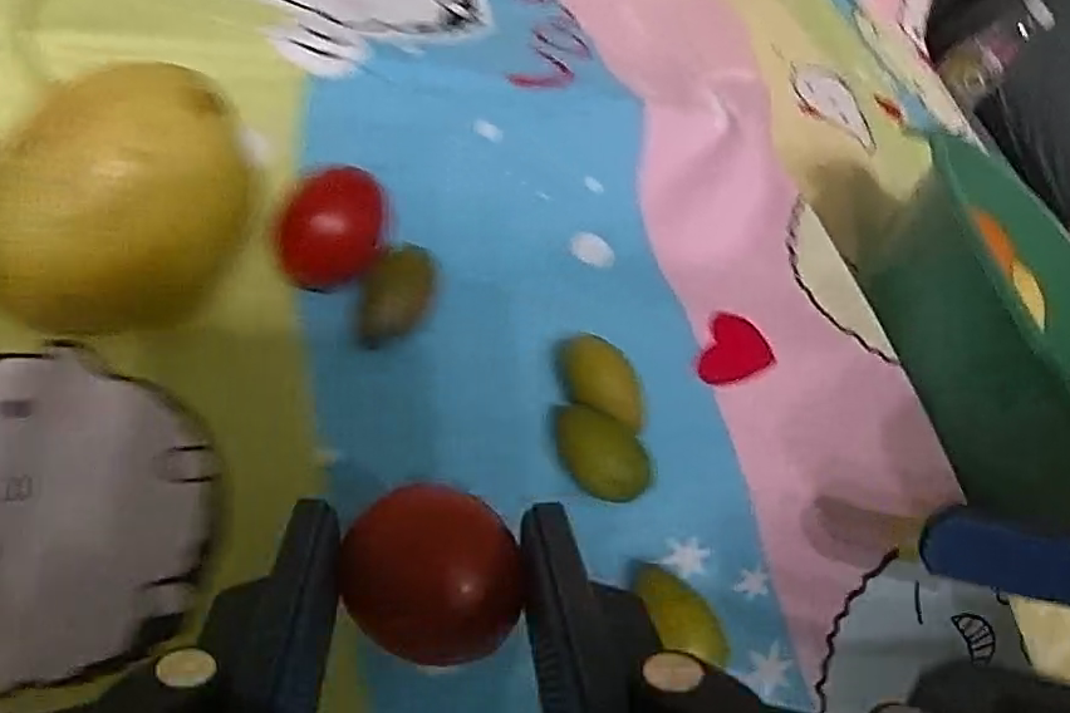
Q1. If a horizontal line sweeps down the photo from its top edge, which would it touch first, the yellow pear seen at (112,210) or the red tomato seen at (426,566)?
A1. the yellow pear

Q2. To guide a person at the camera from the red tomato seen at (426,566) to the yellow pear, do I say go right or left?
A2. left

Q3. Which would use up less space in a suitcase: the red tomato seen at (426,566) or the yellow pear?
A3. the red tomato

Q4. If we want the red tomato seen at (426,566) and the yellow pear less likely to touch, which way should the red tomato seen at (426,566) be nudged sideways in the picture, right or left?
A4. right

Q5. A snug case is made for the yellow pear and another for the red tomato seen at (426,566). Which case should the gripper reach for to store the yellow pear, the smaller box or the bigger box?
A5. the bigger box

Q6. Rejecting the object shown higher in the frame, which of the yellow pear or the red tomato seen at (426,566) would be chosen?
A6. the red tomato

